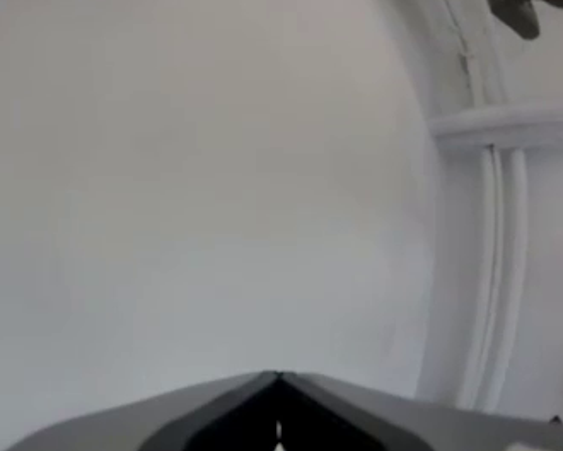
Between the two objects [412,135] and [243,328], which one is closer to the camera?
[243,328]

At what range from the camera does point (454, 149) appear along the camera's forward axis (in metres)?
1.46

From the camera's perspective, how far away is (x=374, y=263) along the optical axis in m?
0.88

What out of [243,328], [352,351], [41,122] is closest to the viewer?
[41,122]

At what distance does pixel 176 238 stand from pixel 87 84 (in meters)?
0.29

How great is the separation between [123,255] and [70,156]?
16.7cm

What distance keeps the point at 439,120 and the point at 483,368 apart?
150.2cm

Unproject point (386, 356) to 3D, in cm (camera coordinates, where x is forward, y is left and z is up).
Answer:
(98.3, -45.9, -55.2)

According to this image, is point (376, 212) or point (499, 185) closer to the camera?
point (376, 212)

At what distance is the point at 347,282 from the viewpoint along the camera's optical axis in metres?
0.77

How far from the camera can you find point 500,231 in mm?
1264

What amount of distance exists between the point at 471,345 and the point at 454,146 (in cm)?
120.6

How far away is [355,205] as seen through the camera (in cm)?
80.1

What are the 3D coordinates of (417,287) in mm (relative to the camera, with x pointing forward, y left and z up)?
(1194, -686, -301)

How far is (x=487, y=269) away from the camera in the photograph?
4.219ft

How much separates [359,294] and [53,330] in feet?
2.64

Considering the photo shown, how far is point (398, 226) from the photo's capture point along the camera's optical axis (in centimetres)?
101.9

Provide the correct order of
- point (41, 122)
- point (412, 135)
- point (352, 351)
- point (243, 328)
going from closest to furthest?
point (41, 122)
point (243, 328)
point (352, 351)
point (412, 135)

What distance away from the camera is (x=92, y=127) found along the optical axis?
0.32 meters

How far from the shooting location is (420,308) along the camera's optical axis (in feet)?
4.10

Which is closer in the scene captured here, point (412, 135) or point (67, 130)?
point (67, 130)

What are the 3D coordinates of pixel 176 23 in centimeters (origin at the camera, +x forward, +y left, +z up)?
(40.0, 18.7, 38.2)

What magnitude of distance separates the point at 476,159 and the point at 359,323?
1.43 metres
